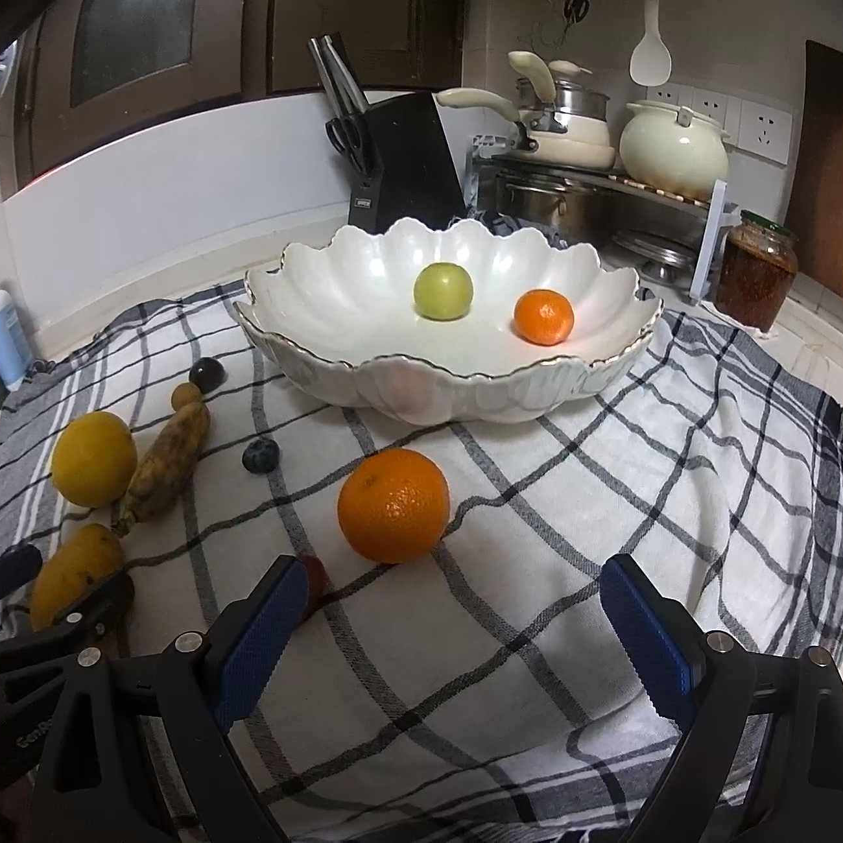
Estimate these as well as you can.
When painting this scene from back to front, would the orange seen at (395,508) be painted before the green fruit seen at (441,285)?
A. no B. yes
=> A
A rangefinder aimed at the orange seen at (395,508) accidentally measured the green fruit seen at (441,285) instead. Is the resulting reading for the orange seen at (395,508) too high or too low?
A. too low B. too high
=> B
